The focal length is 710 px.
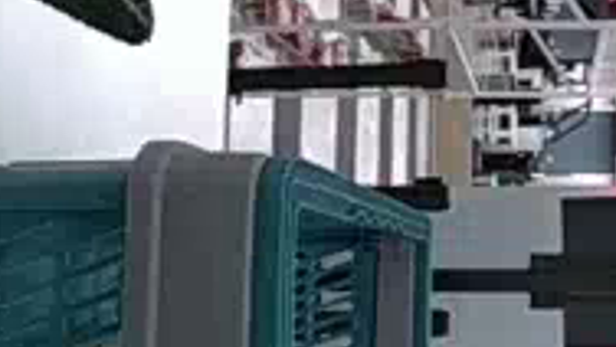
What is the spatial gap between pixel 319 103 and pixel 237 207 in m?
3.37

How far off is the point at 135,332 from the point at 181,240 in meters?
0.04

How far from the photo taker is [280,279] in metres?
0.26

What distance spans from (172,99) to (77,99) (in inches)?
5.09

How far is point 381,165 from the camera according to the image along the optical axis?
474.6cm

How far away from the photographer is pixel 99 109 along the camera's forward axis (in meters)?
0.59

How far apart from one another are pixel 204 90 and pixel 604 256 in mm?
963

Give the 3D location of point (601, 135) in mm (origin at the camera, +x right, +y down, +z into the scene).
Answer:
(2877, -385, 6654)

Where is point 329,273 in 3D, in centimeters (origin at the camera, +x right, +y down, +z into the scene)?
(1.7, 7.6, 54.2)

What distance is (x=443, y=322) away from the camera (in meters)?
1.72

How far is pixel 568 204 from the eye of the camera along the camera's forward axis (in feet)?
4.90

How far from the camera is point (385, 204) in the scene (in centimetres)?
40.5

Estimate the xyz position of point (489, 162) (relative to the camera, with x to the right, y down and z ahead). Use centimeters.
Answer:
(183.2, -12.0, 698.8)

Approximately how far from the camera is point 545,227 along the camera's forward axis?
2145 millimetres

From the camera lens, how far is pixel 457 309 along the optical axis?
2183 millimetres

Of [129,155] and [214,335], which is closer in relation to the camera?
[214,335]

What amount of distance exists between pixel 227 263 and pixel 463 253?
6.650ft

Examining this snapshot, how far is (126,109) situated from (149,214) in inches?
14.76

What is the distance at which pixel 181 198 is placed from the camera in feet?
0.88
